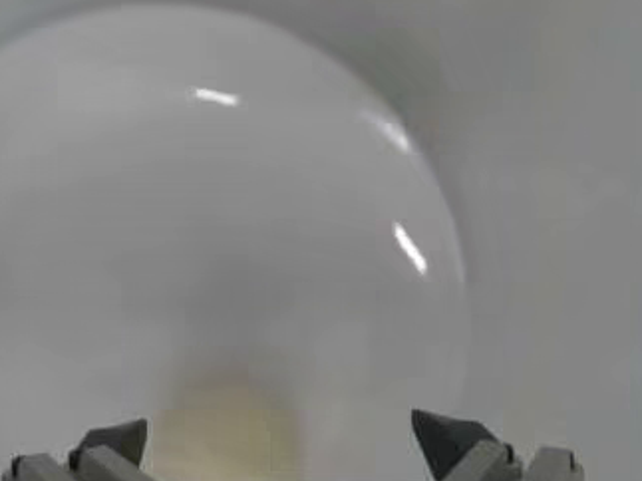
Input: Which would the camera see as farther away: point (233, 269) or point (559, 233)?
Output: point (559, 233)
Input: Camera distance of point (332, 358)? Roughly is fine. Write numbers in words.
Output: thirty-seven centimetres
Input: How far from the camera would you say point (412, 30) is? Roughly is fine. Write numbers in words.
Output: forty centimetres
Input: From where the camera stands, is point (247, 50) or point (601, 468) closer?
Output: point (247, 50)
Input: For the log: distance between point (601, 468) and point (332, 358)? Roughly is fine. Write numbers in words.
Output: twenty-three centimetres
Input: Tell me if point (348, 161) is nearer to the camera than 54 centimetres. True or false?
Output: true
